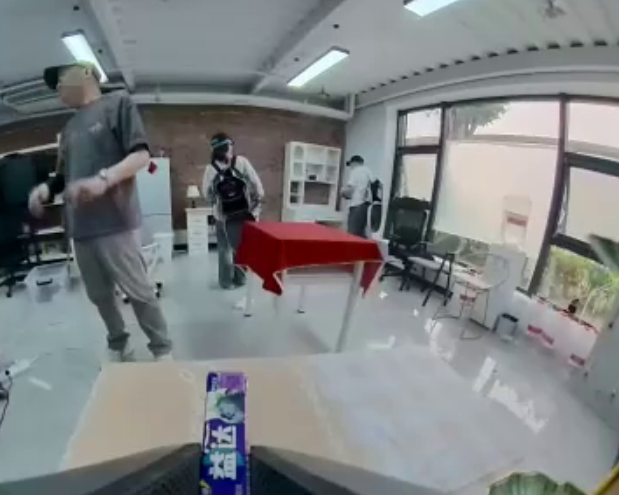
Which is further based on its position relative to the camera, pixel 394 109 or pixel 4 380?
pixel 394 109

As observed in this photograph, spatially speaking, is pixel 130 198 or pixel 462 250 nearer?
pixel 130 198

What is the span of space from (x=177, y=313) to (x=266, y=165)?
3561mm

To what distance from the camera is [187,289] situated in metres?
2.58

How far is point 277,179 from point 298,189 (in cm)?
42.9

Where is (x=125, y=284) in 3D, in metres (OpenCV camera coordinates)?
(-0.903, 0.145, 1.098)

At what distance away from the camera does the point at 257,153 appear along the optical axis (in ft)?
15.70

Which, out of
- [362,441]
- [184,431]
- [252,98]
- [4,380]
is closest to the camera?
[184,431]

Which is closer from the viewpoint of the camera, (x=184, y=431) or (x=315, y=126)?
(x=184, y=431)

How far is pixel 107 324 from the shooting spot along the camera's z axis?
48.20 inches

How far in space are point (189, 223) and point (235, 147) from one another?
1601 millimetres

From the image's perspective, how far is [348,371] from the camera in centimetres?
40.4

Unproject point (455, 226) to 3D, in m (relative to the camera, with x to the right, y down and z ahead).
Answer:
(2.084, -0.361, 3.884)

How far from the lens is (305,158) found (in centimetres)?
504.4

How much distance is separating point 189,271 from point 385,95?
13.536ft

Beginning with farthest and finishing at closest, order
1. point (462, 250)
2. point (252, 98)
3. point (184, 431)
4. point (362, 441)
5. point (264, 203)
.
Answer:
point (264, 203)
point (252, 98)
point (462, 250)
point (362, 441)
point (184, 431)

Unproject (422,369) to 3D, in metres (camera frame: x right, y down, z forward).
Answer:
(0.210, 0.202, 0.442)

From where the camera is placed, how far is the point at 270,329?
1996 mm

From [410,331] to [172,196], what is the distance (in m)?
4.03

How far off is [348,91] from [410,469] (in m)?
5.54

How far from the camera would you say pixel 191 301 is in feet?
7.52

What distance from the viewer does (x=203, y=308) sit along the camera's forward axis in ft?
7.19

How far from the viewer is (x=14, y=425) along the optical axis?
1.832ft
